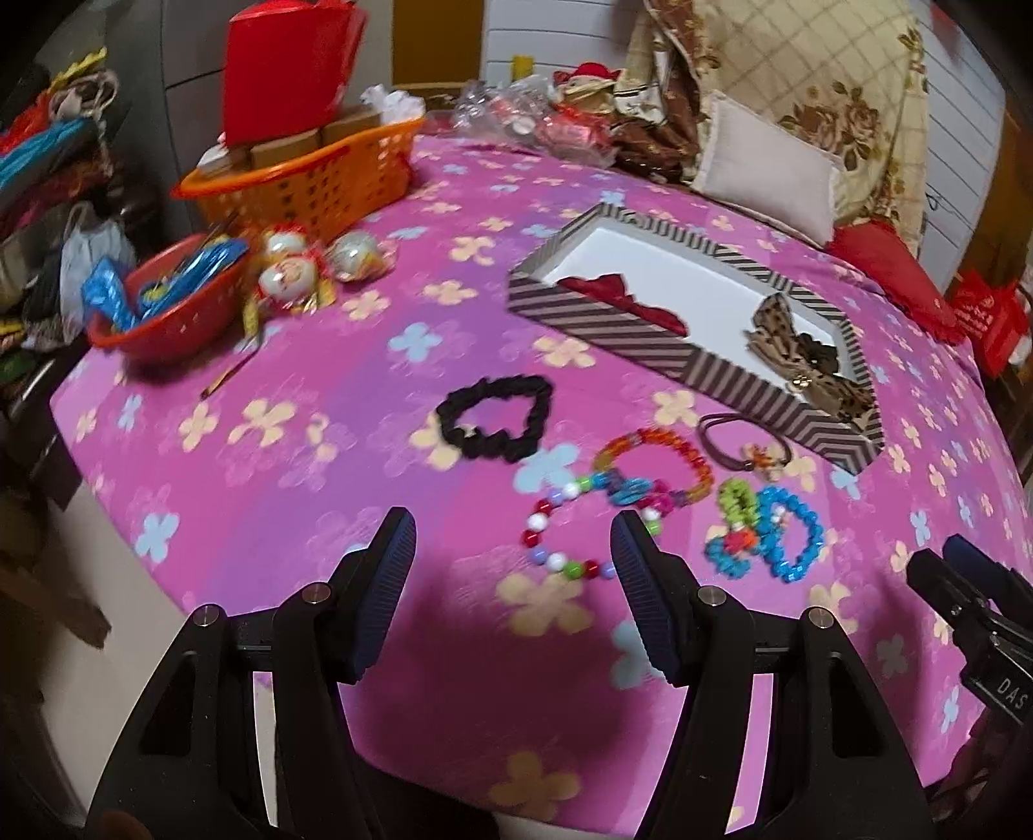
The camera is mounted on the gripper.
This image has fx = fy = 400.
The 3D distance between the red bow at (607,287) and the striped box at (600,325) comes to 58 mm.
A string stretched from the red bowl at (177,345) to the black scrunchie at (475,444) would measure 260 mm.
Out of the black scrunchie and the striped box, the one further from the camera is the striped box.
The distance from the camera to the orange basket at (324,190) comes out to 336 mm.
